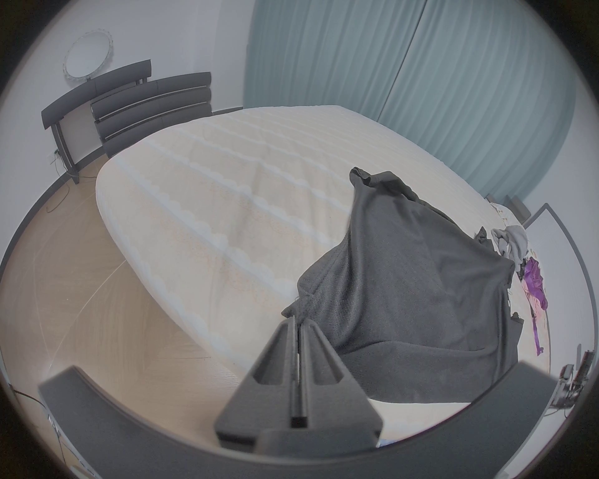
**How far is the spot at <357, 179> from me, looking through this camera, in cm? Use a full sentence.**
From the viewpoint of this photo, the spot at <357, 179> is 26.9cm away.

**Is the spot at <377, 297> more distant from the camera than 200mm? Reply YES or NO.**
NO.

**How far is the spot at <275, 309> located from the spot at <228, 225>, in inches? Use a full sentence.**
The 3D distance between the spot at <275, 309> and the spot at <228, 225> comes to 4.1in.

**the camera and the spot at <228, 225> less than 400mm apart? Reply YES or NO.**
YES.

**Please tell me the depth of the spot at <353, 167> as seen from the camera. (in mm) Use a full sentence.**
The spot at <353, 167> is at a depth of 320mm.

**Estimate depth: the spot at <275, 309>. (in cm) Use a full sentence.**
The spot at <275, 309> is at a depth of 13.4cm.

